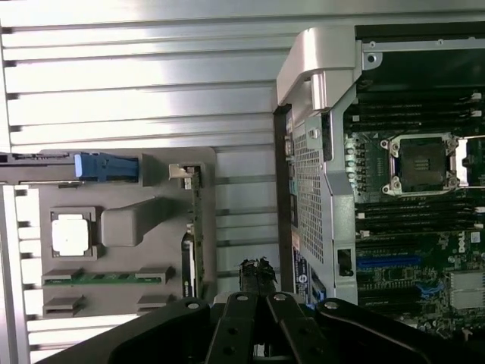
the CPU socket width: 3.2 inches
